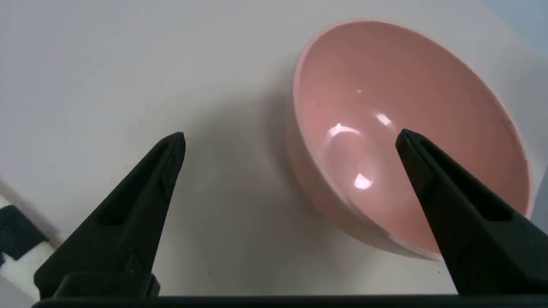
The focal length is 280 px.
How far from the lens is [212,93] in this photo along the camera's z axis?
0.742 feet

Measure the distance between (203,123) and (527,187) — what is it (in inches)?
8.15

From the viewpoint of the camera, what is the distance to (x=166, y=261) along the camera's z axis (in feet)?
0.532

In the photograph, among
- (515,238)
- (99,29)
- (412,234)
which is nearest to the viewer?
(515,238)

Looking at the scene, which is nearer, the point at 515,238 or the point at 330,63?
the point at 515,238

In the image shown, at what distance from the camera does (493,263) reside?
0.073 meters

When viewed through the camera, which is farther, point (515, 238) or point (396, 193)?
point (396, 193)

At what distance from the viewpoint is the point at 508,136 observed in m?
0.169

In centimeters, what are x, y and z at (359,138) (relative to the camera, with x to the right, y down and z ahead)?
(6.7, -1.5, 22.0)

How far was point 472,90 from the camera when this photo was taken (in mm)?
181

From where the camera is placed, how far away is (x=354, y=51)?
0.630ft

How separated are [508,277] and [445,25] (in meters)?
0.423

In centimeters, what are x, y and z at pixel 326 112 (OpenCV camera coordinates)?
(4.0, -3.3, 21.0)

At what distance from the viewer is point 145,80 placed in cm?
21.5

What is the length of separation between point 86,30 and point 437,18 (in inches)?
16.76

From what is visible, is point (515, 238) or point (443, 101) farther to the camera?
point (443, 101)

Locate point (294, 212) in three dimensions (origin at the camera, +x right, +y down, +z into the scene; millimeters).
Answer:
(15, 39, 198)

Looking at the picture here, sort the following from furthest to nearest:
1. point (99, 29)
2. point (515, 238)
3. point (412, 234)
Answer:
point (99, 29) → point (412, 234) → point (515, 238)

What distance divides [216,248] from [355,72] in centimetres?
15.5

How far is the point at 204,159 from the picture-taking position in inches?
7.80

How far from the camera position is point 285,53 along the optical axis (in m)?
0.272

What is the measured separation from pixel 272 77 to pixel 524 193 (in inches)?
7.68

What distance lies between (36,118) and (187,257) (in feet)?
0.439
